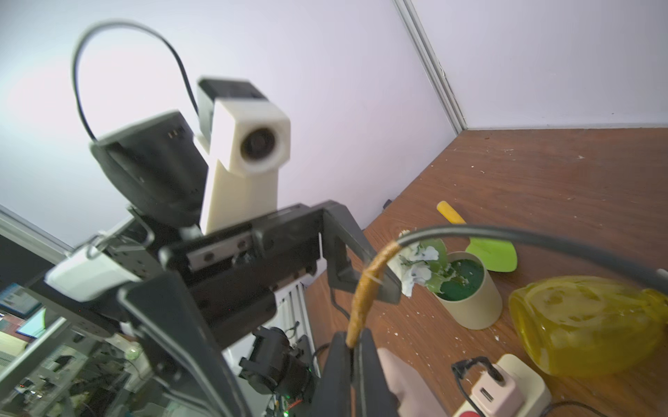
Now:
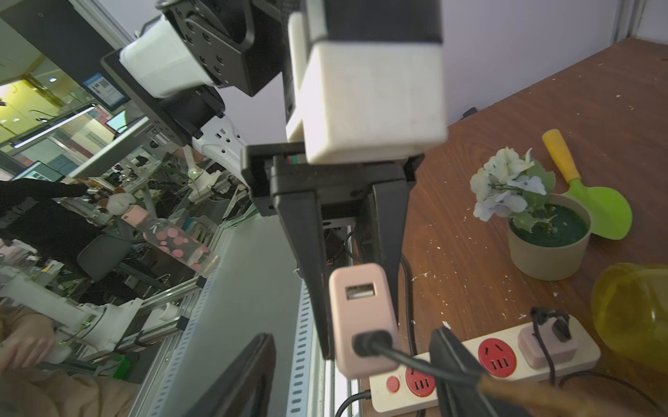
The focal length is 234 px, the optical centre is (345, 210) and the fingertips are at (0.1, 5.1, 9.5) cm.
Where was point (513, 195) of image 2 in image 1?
[419, 267]
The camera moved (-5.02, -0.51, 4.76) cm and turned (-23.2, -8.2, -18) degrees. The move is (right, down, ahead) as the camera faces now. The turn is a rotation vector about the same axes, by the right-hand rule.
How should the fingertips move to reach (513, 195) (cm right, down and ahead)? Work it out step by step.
Match in image 1: (419, 267)
Lens distortion: small
Without the rotation = (419, 267) rotated by (23.2, 8.2, 18) degrees = (447, 199)
Parallax in x = 447 - 513 = -66 px
Pixels from centre = 447 - 345 = 102 px
Depth = (focal length * move right - pixels from centre * move ahead) / parallax = (234 * (-5.02) - 102 * 4.76) / (-66) = (-1174.68 - 485.52) / (-66) = -1660.2 / (-66) = 25.2 cm
Right of the camera = (x - centre x) * depth / focal length = (513 - 345) * 25.2 / 234 = 18.1 cm
Down from the camera = (y - centre y) * depth / focal length = (195 - 210) * 25.2 / 234 = -1.6 cm
Offset = (right, down, depth) - fingertips = (18.1, -1.6, 25.2) - (0.1, 5.1, 9.5) = (18.0, -6.7, 15.7) cm
Would closing now pinch that exact spot? no
